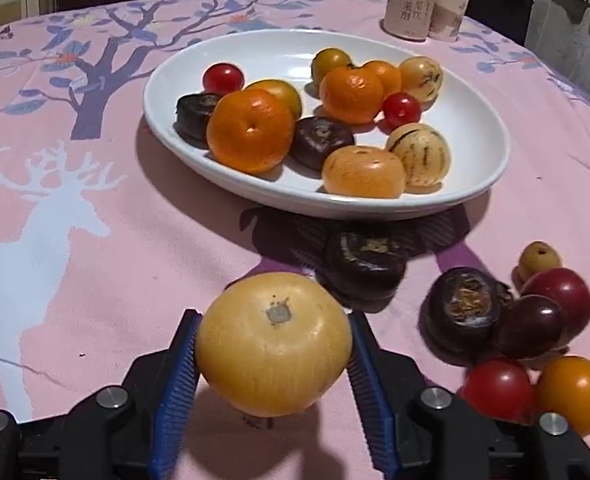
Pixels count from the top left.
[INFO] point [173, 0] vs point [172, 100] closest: point [172, 100]
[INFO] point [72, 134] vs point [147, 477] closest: point [147, 477]
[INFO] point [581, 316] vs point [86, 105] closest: point [581, 316]
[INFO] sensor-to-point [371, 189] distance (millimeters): 193
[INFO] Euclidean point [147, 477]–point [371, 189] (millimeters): 161
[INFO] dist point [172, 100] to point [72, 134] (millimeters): 79
